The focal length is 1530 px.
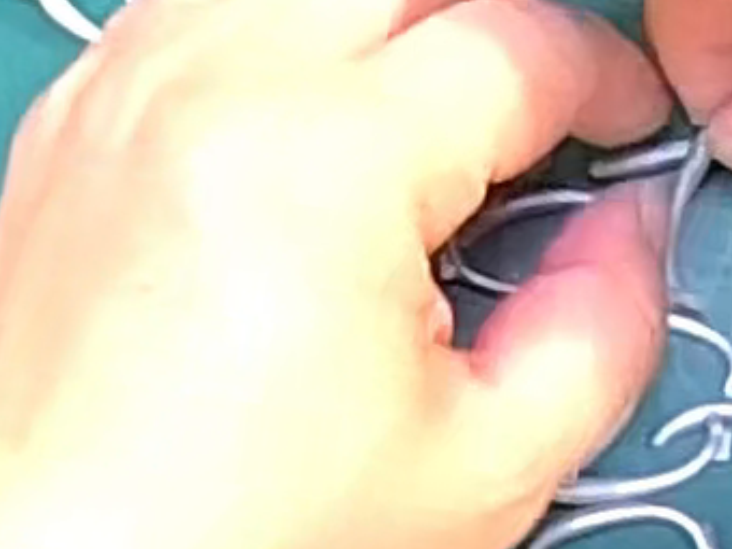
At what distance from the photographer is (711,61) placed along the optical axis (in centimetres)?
21.4

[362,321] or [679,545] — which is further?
[679,545]

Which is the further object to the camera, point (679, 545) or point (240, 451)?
point (679, 545)

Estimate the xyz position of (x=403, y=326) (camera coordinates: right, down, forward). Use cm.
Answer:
(0.5, 0.6, 18.3)

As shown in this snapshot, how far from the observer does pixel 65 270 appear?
0.632 ft

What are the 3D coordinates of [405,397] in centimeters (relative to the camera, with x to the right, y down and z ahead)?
(0.5, 1.5, 18.5)

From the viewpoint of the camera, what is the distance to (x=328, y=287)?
177mm

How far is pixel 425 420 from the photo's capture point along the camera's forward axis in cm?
18.7

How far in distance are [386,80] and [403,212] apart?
0.62 inches

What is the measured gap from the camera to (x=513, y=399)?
0.19 metres

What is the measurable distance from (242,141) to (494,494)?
55 mm

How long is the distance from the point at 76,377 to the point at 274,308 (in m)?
0.03

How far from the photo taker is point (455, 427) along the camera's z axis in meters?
0.19

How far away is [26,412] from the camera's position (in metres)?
0.19

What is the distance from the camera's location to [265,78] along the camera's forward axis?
0.18m

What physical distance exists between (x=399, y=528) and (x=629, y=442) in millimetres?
58

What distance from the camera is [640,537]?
0.753 ft

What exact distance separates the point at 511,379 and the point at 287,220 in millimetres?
40

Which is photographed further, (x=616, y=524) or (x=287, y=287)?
(x=616, y=524)

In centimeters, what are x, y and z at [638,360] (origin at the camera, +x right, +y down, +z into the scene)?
(3.7, 1.2, 20.4)

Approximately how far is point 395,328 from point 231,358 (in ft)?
0.06
